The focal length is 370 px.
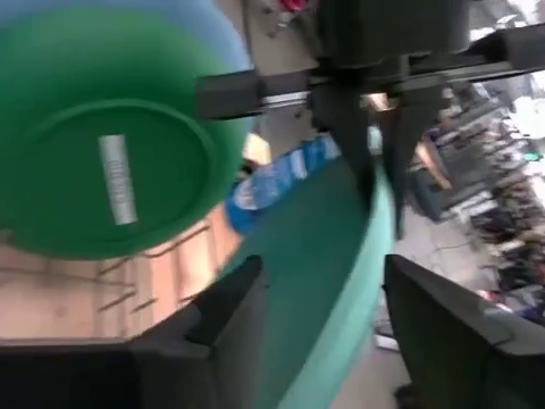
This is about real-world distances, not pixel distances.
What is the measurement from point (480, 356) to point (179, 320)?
0.171 ft

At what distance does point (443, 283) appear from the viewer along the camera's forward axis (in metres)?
0.08

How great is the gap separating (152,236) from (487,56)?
13.15 inches

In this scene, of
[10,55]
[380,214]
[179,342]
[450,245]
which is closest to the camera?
[179,342]

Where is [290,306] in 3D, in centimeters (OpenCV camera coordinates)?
(1.0, 5.8, 21.0)

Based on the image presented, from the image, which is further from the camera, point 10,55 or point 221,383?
point 10,55

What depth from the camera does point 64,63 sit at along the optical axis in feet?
0.80

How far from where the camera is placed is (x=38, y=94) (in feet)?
0.81

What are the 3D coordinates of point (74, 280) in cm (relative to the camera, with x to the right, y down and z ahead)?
(-20.8, 7.9, 39.2)

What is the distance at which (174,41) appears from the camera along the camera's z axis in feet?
0.89

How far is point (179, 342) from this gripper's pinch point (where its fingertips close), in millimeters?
58

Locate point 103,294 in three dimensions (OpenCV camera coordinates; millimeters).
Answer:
(-185, 99, 409)

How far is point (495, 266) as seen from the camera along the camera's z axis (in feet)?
13.02

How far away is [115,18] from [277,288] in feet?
0.68

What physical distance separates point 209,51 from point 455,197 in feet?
11.55

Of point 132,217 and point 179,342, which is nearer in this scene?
point 179,342

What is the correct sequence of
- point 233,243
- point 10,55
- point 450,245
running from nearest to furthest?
point 10,55, point 233,243, point 450,245

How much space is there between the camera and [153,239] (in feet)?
1.29

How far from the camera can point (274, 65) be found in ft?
10.24

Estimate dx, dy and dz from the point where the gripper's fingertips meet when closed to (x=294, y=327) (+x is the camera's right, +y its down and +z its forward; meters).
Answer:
(-0.004, 0.047, 0.086)

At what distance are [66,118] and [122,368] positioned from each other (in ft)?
0.89

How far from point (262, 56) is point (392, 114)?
3.08m

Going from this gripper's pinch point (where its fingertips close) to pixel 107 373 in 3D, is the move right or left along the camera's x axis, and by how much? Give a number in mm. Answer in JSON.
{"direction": "left", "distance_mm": 31}

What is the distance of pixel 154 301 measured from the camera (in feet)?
1.49

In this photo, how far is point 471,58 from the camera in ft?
0.62

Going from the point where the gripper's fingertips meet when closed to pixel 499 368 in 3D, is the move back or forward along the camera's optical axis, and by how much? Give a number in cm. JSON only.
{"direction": "back", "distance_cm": 5.4}
